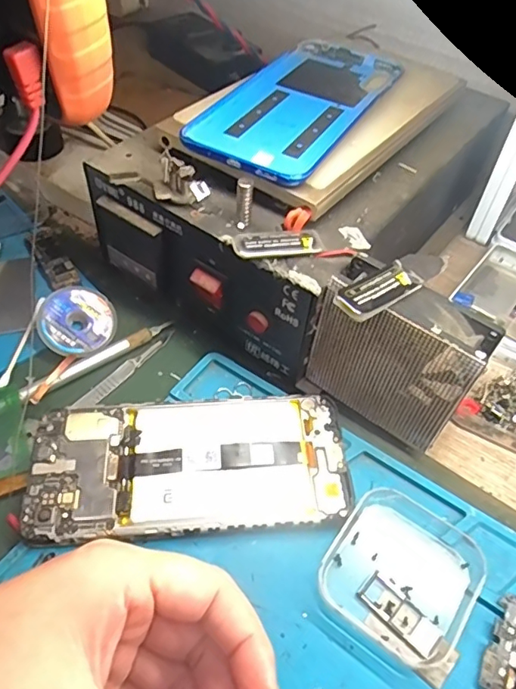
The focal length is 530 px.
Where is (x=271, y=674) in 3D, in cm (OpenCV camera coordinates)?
(0.4, 11.1, 18.0)

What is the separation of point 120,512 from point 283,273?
0.459 feet

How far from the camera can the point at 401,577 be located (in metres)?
0.250

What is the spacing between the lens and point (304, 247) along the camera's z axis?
0.269m

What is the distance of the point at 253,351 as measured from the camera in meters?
0.319

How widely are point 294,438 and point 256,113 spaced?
0.191 meters

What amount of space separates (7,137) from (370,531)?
369 mm

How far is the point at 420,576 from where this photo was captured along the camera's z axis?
250 millimetres

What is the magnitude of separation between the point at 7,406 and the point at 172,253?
0.126m

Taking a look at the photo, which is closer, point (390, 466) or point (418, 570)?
point (418, 570)

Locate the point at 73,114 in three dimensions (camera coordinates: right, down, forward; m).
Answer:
(-0.084, -0.105, 0.243)

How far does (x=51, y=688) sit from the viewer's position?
15.4 cm

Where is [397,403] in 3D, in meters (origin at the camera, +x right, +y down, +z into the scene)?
(0.075, 0.031, 0.285)

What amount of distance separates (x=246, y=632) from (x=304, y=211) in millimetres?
193

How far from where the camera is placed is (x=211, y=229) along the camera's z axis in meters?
0.281

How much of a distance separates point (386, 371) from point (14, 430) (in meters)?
0.202

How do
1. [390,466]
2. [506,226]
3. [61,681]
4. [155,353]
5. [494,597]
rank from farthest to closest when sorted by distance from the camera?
[506,226] → [155,353] → [390,466] → [494,597] → [61,681]

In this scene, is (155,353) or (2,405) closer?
(2,405)

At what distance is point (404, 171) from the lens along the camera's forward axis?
1.064 feet

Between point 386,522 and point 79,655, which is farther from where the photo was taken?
point 386,522

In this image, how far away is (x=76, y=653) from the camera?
0.163m

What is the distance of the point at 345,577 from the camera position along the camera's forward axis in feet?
0.822

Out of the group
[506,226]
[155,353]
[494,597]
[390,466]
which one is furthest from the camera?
[506,226]
